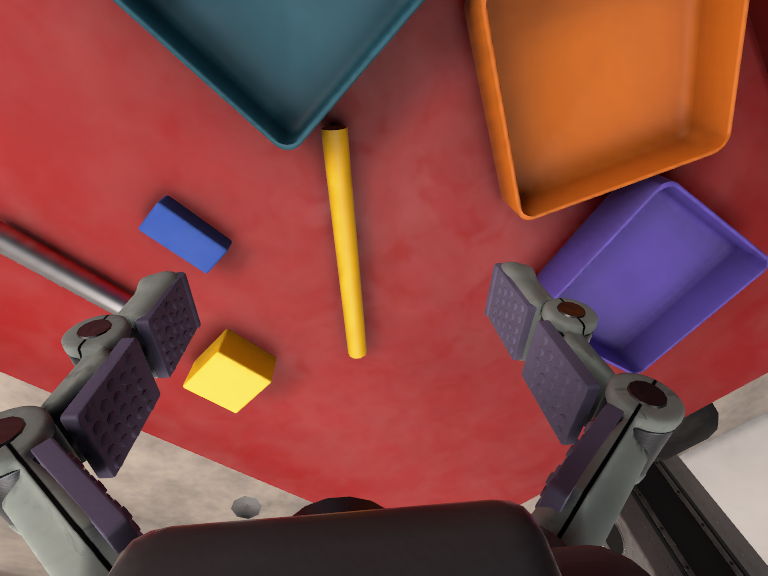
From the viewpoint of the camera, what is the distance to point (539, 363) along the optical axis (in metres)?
0.108

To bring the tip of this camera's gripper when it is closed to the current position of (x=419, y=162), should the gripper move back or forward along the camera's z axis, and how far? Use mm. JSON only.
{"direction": "forward", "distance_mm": 114}

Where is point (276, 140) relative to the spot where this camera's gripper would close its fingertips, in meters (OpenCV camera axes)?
(-0.044, -0.081, 0.067)

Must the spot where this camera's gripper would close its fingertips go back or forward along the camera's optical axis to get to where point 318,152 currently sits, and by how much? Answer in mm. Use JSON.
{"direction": "forward", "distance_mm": 105}

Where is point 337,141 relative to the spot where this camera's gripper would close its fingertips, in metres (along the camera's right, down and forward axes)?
(-0.014, -0.089, 0.088)

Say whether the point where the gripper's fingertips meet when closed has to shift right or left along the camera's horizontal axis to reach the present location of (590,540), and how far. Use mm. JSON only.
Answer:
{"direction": "right", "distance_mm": 50}

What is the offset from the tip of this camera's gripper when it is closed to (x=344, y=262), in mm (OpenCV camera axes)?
(-14, -20, 131)

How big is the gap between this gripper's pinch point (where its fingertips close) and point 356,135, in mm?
141

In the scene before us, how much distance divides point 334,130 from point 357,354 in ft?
0.576

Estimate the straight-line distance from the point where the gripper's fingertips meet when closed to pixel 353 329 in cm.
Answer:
16.7

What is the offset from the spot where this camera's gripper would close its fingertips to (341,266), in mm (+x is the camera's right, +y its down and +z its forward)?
(-17, -17, 135)

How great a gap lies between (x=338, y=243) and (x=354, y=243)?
11 mm

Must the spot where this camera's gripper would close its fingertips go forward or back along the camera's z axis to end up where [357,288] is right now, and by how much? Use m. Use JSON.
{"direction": "forward", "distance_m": 0.146}

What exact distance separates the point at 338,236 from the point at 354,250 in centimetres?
1.6

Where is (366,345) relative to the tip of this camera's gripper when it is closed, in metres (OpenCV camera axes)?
(-0.002, 0.049, 0.195)

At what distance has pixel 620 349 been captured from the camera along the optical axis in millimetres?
354

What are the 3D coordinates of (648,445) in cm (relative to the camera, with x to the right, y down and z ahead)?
(5.8, 3.4, 8.3)

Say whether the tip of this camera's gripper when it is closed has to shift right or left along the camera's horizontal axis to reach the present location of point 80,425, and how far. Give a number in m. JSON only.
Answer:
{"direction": "left", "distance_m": 0.049}

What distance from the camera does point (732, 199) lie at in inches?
11.35

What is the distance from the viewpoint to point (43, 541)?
0.065m
